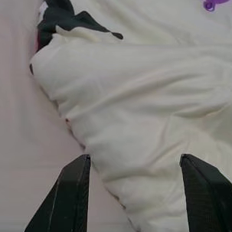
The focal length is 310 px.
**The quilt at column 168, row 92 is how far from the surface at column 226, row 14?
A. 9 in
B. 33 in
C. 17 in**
A. 9 in

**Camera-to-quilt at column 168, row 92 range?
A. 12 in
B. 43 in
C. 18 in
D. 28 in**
A. 12 in

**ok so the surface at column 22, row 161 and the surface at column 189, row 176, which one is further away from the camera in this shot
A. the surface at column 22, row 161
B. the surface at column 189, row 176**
A. the surface at column 22, row 161

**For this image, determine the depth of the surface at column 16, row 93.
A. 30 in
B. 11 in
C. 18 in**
C. 18 in

